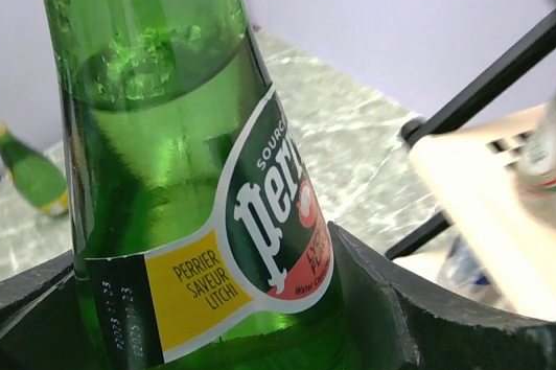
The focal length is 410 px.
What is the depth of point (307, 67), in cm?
81.0
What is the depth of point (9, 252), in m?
0.643
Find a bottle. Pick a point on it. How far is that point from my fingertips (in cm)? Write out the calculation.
Where the fingertips would meet: pixel (227, 233), depth: about 14.9 cm
Bottle: pixel (209, 287), depth: about 8.5 cm
Ahead = object depth - fingertip depth = 8.5 - 14.9 = -6.4 cm
Right of the fingertips: about -0.1 cm
Down from the fingertips: about 0.3 cm
Distance = sqrt(ahead^2 + right^2 + down^2) = sqrt((-6.4)^2 + (-0.1)^2 + 0.3^2) = 6.4 cm
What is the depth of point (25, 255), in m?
0.635
